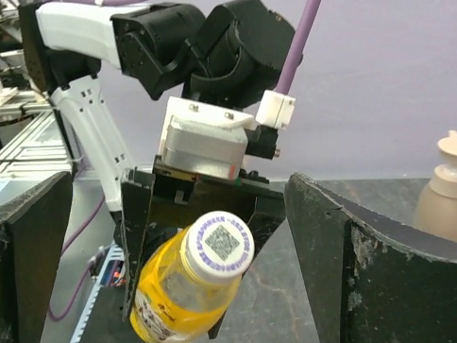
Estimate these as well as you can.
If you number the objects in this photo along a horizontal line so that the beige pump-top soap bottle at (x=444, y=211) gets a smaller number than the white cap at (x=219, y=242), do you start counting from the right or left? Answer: Right.
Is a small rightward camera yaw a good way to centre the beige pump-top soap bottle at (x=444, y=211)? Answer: Yes.
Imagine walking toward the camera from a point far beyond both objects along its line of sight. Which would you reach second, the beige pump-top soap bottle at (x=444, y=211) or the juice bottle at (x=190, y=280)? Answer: The juice bottle.
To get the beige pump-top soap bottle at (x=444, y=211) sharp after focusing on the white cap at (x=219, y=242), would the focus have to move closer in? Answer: No.
